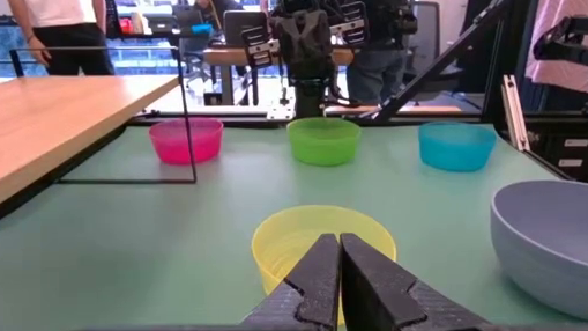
Prompt: Distance, pixel (310, 163) to pixel (81, 156), in mm?
Response: The vector from pixel (310, 163) to pixel (81, 156) has a length of 369 mm.

Prompt: depth from camera for pixel (310, 163)
Report lengths in mm.
Response: Pixel (310, 163) lies at roughly 585 mm from the camera.

Prompt: is pixel (232, 208) further away than 1000 mm from cam
Reply YES or NO.
Response: NO

Prompt: distance from camera to pixel (81, 156), in mm?
Response: Relative to the camera, pixel (81, 156) sits at a depth of 609 mm.

Prompt: Is pixel (406, 203) further away from the camera than pixel (333, 302)? Reply YES or NO.
Response: YES

Prompt: Tell me if pixel (481, 166) is beyond 1000 mm from the camera. Reply YES or NO.
Response: NO

Prompt: I'd like the distance from the camera to pixel (12, 125). Report lengths in mm.
Response: In this image, the depth of pixel (12, 125) is roughly 295 mm.

Prompt: Please determine how far apart pixel (333, 302) and pixel (406, 203) are. Report lengths in mm.
Response: Measured point to point, pixel (333, 302) and pixel (406, 203) are 418 mm apart.

